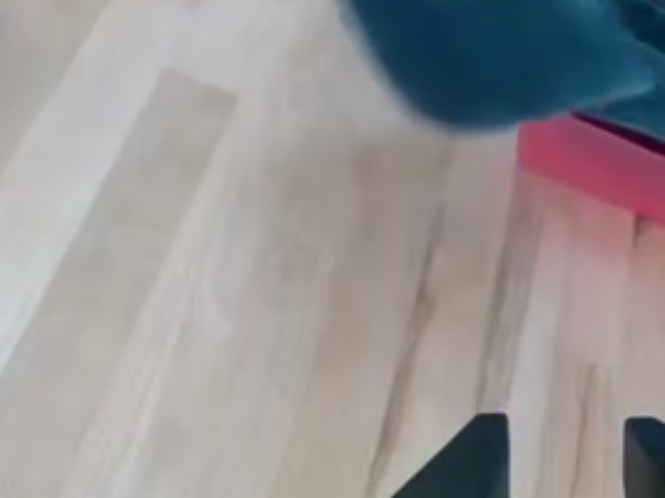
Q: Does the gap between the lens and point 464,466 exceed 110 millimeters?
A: no
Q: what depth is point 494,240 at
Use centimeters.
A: In this image, the depth of point 494,240 is roughly 52.0 centimeters.
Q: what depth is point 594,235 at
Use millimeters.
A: Point 594,235 sits 541 millimeters from the camera.
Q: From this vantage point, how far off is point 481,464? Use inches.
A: The distance between the lens and point 481,464 is 3.4 inches.
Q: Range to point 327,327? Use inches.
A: The z-distance from the camera to point 327,327 is 18.3 inches.
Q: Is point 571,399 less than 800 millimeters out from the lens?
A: yes
